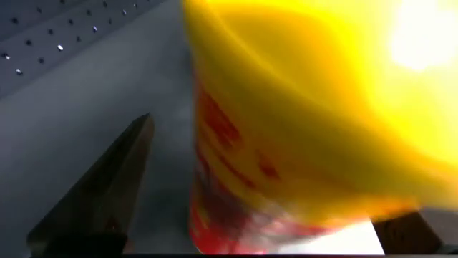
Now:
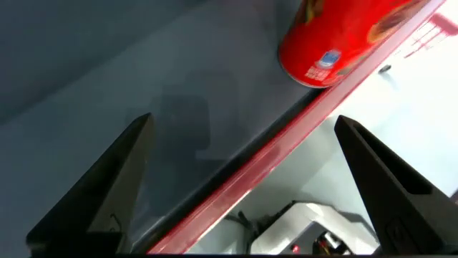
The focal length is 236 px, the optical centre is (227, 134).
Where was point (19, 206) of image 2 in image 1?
out of view
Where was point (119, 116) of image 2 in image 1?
out of view
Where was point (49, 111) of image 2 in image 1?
out of view
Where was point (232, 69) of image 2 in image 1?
out of view
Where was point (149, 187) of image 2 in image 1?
out of view
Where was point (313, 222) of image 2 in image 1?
out of view
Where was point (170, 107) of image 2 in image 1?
out of view
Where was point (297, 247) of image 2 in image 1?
out of view
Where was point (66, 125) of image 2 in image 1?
out of view
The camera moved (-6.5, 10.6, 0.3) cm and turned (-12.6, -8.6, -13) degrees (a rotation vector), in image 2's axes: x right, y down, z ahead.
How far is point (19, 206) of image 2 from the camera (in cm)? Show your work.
In image 1: out of view, so can't triangulate
Depth by eye ≈ 16.6 cm
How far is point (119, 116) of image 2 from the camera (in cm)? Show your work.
In image 1: out of view, so can't triangulate
Depth by eye ≈ 19.1 cm
